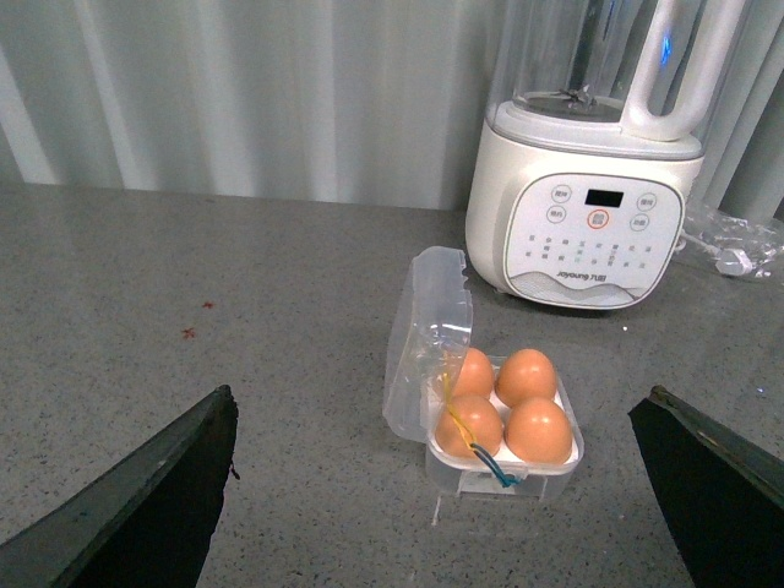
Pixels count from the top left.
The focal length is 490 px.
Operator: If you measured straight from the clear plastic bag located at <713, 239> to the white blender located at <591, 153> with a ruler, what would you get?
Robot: around 31.4 cm
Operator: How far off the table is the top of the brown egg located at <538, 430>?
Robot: around 5.8 cm
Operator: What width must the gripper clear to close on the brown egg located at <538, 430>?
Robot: around 3.8 cm
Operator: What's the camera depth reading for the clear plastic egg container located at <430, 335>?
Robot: around 23.5 cm
